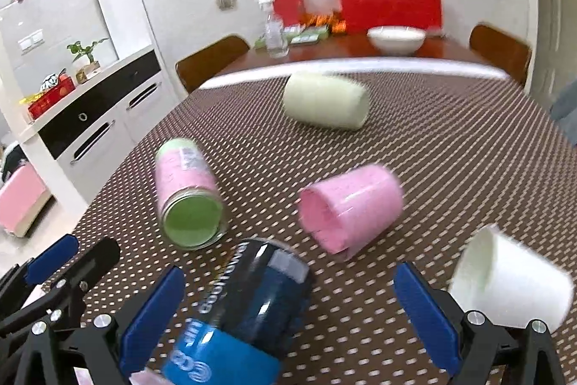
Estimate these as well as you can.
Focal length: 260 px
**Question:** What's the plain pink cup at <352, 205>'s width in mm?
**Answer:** 59 mm

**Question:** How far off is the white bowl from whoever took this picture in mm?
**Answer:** 554 mm

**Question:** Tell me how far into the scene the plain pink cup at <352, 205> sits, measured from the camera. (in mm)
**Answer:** 184 mm

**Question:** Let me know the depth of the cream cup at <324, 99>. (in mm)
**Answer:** 325 mm

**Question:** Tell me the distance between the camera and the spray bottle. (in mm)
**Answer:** 715 mm

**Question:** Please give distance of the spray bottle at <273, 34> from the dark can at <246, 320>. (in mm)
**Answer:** 813 mm

